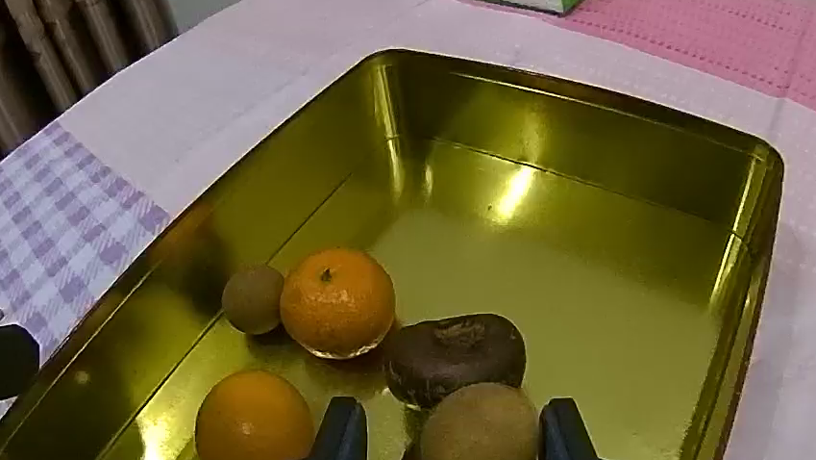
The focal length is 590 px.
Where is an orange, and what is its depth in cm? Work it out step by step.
Location: (338, 293)
Endpoints: (280, 303), (394, 303)
Size in pixels = 394 - 280 = 114 px
Actual size: about 3.7 cm
Distance = focal length * actual size / size in pixels = 590 * 3.7 / 114 = 19.1 cm
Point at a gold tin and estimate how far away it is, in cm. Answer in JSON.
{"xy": [605, 220], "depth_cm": 22.7}
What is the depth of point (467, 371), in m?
0.159
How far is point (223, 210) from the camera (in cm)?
20.1
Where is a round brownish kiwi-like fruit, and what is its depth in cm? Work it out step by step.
Location: (253, 290)
Endpoints: (248, 334), (254, 265)
Size in pixels = sqrt((254 - 248)^2 + (334 - 265)^2) = 69 px
Actual size: about 2.4 cm
Distance = focal length * actual size / size in pixels = 590 * 2.4 / 69 = 20.5 cm
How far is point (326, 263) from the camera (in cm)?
18.9
